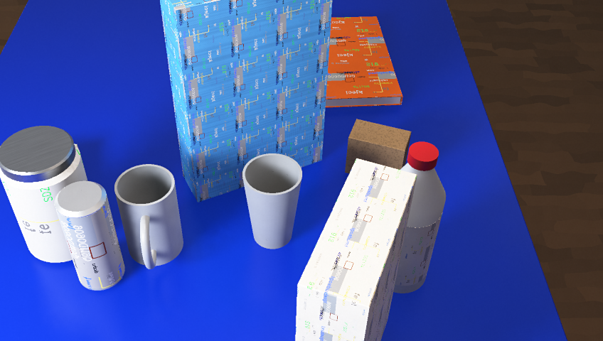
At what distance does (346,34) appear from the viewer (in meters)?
1.158

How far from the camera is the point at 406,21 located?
1226 mm

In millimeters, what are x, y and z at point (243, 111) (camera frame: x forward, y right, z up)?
(821, -71, 72)

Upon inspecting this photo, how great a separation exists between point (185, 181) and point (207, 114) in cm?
15.0

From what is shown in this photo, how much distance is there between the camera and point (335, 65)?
109.2cm

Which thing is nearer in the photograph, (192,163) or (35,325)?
(35,325)

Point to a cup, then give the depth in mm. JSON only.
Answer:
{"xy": [272, 207], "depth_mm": 769}

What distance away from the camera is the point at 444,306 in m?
0.778

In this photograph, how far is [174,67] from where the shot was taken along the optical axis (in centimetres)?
76.8

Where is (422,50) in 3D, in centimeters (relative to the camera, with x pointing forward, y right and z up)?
(115.9, 20.7, 20.6)

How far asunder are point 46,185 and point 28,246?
0.127m

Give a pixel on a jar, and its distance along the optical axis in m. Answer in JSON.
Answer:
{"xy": [38, 185], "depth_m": 0.717}

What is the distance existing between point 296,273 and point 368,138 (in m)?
0.208

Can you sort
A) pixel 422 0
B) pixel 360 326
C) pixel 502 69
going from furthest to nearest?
pixel 502 69 > pixel 422 0 > pixel 360 326

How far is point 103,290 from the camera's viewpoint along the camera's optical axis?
0.781m

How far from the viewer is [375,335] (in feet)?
2.086

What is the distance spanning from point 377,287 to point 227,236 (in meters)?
0.361

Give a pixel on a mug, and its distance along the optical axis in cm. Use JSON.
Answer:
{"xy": [149, 215], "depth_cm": 74.8}

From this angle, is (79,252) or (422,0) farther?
(422,0)

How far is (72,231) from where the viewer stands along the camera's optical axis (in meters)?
0.706

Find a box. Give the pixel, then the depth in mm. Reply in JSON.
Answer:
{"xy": [356, 258], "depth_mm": 531}
